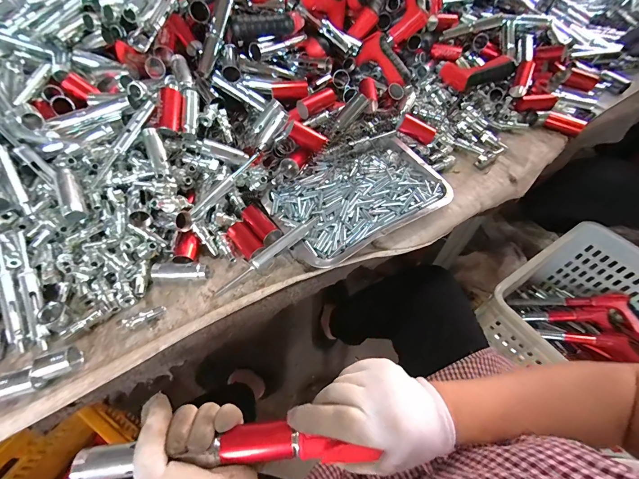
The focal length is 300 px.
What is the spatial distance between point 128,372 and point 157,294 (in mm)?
97

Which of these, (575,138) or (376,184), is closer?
(376,184)

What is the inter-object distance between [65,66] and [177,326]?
454 millimetres

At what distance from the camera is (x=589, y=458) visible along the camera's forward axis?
211mm

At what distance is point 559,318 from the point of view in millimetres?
880

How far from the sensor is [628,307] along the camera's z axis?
2.681ft

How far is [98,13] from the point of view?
19.54 inches

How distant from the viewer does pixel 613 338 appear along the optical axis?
780 mm

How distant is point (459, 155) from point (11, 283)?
0.686 meters

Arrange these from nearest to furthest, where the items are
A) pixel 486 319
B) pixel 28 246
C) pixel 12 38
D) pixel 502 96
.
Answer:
pixel 28 246 < pixel 12 38 < pixel 502 96 < pixel 486 319

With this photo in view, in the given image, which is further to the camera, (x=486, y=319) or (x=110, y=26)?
(x=486, y=319)

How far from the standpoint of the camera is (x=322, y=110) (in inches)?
18.67

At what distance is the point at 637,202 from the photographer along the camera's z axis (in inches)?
32.26

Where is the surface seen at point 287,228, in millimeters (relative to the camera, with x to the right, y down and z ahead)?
(-45, -16, 424)

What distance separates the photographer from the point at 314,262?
1.264 ft

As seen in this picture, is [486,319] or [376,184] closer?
[376,184]

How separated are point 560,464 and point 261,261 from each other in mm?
329

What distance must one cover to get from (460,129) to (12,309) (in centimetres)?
72.4

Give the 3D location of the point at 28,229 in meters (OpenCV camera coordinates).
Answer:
(-0.393, -0.014, 0.405)

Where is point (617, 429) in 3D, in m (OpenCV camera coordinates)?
(0.278, 0.178, 0.281)

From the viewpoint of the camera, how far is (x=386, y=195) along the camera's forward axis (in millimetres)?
447

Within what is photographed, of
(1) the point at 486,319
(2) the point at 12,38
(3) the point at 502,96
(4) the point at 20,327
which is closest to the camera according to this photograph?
(4) the point at 20,327

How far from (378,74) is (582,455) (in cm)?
67.1
